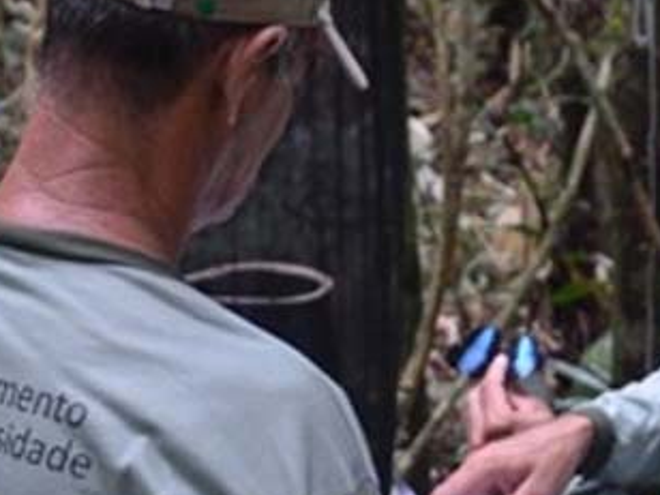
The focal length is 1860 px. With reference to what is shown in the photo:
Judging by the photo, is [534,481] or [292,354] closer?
[292,354]

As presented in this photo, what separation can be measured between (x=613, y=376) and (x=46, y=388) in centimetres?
185

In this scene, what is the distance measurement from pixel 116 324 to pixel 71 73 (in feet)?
0.61

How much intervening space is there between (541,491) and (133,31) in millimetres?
863

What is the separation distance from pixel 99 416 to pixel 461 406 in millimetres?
2612

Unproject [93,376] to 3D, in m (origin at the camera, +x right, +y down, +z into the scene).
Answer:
(-0.15, 0.08, 1.21)

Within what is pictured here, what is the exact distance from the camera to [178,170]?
130 cm

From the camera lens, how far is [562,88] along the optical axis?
16.7 feet

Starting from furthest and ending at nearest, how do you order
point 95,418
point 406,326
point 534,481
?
point 406,326
point 534,481
point 95,418

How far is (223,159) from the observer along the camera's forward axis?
1.34 metres

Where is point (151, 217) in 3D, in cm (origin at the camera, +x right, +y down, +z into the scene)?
(-12, -2, 130)

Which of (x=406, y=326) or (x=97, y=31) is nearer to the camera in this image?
(x=97, y=31)

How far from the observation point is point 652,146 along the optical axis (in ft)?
9.04

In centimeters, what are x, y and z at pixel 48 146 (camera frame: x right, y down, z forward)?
(-19, -7, 130)

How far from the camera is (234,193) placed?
4.58ft

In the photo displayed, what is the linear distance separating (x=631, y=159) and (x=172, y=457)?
1.58 m

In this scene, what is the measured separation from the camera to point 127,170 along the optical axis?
4.22 feet

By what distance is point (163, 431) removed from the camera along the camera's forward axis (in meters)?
1.18

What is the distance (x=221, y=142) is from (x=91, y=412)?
0.23 meters

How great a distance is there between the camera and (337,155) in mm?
2086

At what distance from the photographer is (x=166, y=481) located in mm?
1174

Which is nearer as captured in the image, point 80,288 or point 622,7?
point 80,288

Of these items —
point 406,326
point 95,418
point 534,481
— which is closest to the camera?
point 95,418
